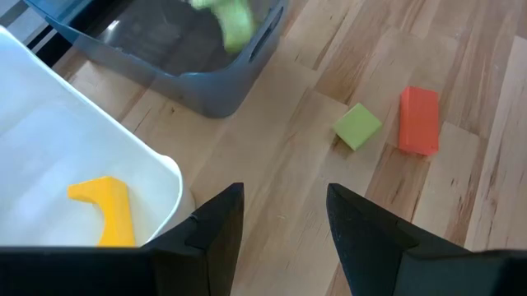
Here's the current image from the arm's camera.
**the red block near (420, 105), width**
About 33 mm.

